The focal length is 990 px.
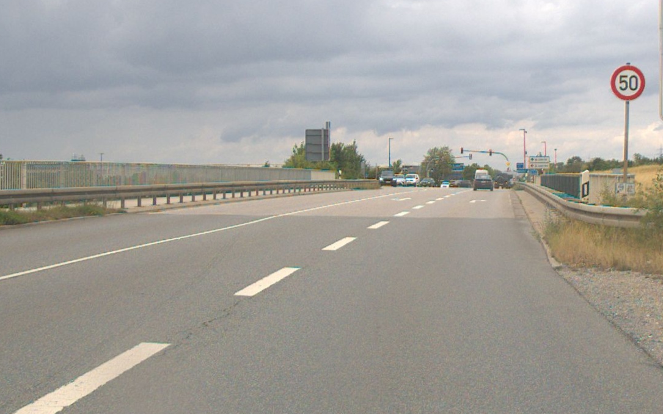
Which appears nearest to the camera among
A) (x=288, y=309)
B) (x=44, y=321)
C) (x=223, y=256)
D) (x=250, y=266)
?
(x=44, y=321)

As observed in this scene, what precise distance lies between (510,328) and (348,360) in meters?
2.08

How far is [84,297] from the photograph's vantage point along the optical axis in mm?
10814

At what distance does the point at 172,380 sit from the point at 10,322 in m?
2.84

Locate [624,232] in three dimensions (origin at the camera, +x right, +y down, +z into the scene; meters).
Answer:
(4.43, 0.37, 14.75)

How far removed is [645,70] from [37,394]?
12.6m

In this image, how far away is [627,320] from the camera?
982 centimetres

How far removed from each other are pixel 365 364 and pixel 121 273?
651 centimetres

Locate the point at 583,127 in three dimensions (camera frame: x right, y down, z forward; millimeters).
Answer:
(4286, -1287, 16505)

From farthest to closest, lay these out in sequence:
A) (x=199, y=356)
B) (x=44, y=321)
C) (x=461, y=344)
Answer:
(x=44, y=321) → (x=461, y=344) → (x=199, y=356)

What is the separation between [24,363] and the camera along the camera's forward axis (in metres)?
7.42

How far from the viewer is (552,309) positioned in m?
10.1

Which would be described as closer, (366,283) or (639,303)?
(639,303)

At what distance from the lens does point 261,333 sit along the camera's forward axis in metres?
8.63

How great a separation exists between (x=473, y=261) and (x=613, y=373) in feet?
26.2

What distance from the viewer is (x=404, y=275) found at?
13.1 metres

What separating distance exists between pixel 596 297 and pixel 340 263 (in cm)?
444

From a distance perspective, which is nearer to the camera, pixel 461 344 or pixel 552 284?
pixel 461 344

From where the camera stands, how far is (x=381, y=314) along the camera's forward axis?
9.93 m

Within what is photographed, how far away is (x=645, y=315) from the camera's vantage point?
10072 millimetres

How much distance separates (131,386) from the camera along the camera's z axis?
262 inches

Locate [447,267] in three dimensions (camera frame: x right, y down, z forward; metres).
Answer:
(1.66, 0.83, 14.12)

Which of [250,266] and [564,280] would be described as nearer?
[564,280]
